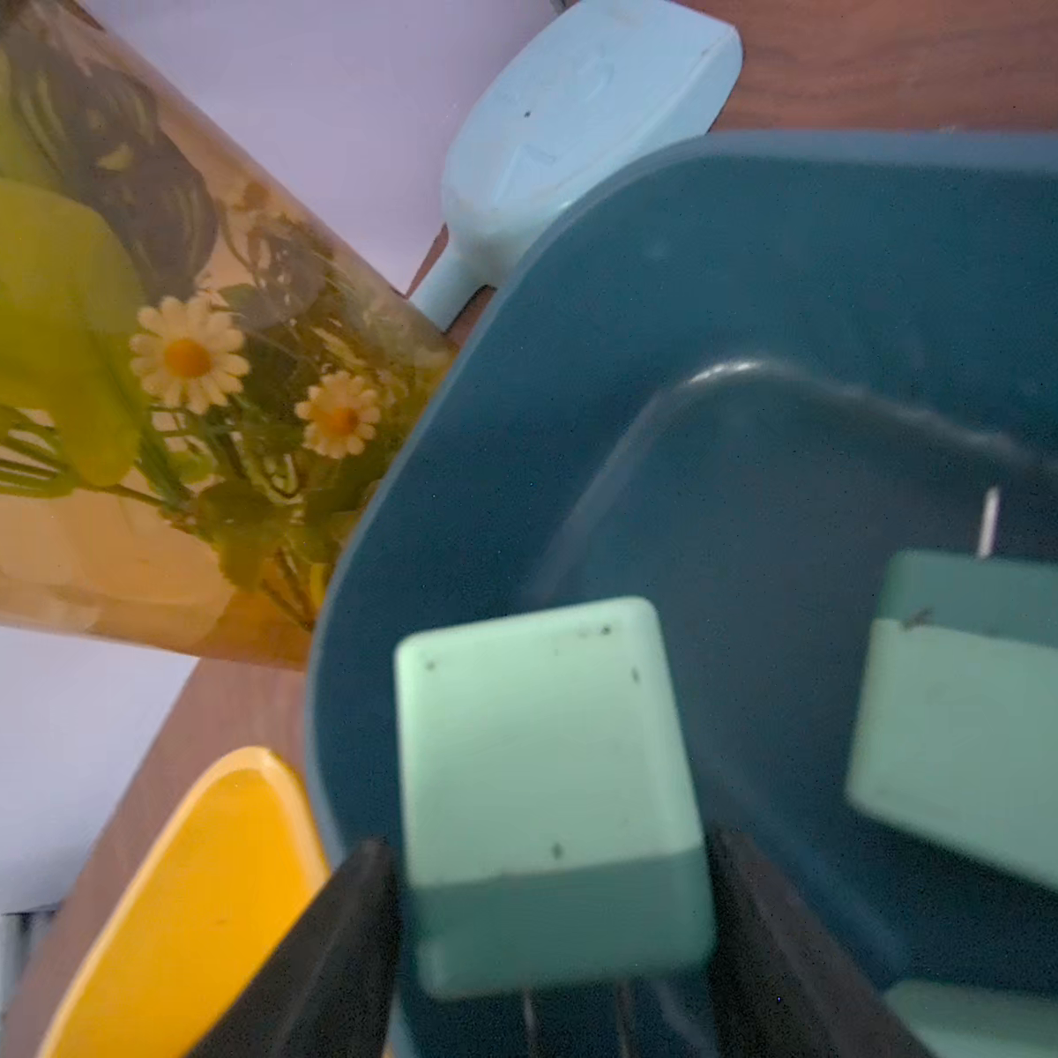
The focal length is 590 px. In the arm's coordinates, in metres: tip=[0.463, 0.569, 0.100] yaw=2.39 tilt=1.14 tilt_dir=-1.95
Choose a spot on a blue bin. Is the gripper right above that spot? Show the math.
Blue bin: at (847, 273)
Spot straight below the gripper: (531, 870)
Gap right in the picture ≈ 0.068 m
Gap up in the picture ≈ 0.107 m
Picture right, in the arm's axes = (cos(yaw), sin(yaw)) = (cos(2.39), sin(2.39)) = (-0.731, 0.683)
Picture up, in the arm's axes = (-sin(yaw), cos(yaw)) = (-0.683, -0.731)
Move = gap right * picture right + gap up * picture up = 0.068 * (-0.731, 0.683) + 0.107 * (-0.683, -0.731) = (-0.123, -0.032) m
New position = tip + move = (0.463, 0.569) + (-0.123, -0.032) = (0.340, 0.537) m
Distance to move = sqrt((-0.123)^2 + (-0.032)^2) = 0.127 m
Lined up (within 0.02 m)? 0.127 >= 0.02, so no
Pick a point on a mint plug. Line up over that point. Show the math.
Mint plug: at (544, 732)
Spot straight below the gripper: (531, 870)
Gap right in the picture ≈ 0.015 m
Gap up in the picture ≈ 0.014 m
Picture right, in the arm's axes = (cos(yaw), sin(yaw)) = (cos(2.39), sin(2.39)) = (-0.731, 0.683)
Picture up, in the arm's axes = (-sin(yaw), cos(yaw)) = (-0.683, -0.731)
Move = gap right * picture right + gap up * picture up = 0.015 * (-0.731, 0.683) + 0.014 * (-0.683, -0.731) = (-0.021, 0.000) m
New position = tip + move = (0.463, 0.569) + (-0.021, 0.000) = (0.442, 0.569) m
Distance to move = sqrt((-0.021)^2 + 0.000^2) = 0.021 m
Lined up already (within 0.02 m)? 0.021 >= 0.02, so no
